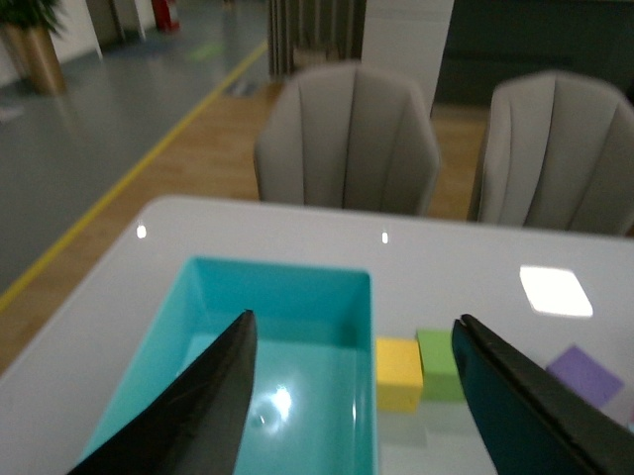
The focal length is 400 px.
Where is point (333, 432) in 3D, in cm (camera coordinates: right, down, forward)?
(1.9, 21.2, 43.9)

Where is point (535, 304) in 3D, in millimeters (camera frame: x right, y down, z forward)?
(345, 96, 619)

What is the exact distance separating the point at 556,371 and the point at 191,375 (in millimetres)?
475

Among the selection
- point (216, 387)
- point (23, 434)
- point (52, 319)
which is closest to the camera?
point (216, 387)

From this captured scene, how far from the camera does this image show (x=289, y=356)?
0.518 m

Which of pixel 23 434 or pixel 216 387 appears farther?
pixel 23 434

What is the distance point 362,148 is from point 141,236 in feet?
1.723

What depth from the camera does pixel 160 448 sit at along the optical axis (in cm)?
5.9

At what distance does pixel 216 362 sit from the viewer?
79mm

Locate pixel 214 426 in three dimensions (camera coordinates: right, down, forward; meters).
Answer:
(-0.019, 0.033, 0.072)

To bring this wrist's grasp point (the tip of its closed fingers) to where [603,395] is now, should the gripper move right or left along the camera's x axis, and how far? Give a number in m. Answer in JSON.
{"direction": "right", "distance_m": 0.296}

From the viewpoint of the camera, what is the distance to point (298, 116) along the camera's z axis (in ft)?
3.046

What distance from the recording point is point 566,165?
927 millimetres

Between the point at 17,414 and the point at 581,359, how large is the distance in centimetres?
65.2

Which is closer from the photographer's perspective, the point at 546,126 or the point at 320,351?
the point at 320,351

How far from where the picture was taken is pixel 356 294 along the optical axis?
0.519 metres

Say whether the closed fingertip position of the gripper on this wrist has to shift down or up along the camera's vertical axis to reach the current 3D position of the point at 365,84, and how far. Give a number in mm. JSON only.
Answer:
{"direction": "up", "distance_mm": 388}

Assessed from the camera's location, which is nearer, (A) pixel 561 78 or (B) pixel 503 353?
(B) pixel 503 353

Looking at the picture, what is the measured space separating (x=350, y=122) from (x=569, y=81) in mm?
528

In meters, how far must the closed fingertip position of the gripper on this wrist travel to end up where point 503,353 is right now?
0.036

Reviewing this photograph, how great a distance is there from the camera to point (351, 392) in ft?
1.569

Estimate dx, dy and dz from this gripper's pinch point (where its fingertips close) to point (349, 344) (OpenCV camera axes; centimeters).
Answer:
(3.5, 11.6, 43.1)

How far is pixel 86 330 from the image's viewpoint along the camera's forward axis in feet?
1.808

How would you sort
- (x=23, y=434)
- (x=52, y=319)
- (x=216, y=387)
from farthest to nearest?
(x=52, y=319)
(x=23, y=434)
(x=216, y=387)

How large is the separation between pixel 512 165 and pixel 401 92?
317 mm

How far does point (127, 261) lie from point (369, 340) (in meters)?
0.460

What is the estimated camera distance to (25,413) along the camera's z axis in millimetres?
455
